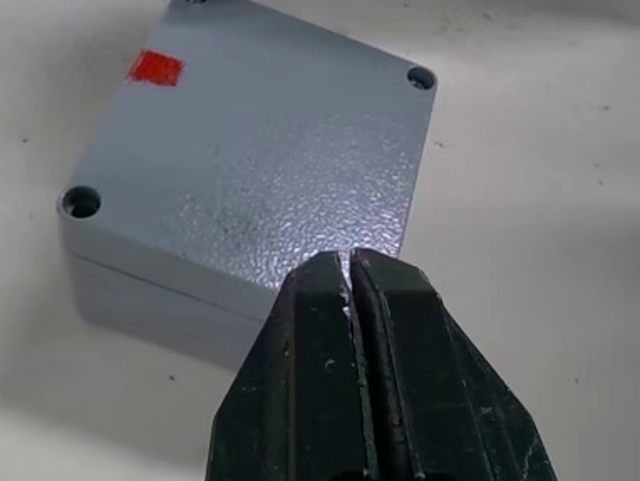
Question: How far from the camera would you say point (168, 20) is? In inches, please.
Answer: Its depth is about 6 in.

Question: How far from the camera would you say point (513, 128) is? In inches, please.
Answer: Its depth is about 10 in.

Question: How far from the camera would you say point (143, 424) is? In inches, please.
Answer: Its depth is about 6 in.

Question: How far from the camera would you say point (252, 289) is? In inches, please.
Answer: Its depth is about 5 in.

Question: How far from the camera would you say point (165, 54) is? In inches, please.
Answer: Its depth is about 6 in.

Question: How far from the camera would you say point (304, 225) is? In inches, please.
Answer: Its depth is about 6 in.

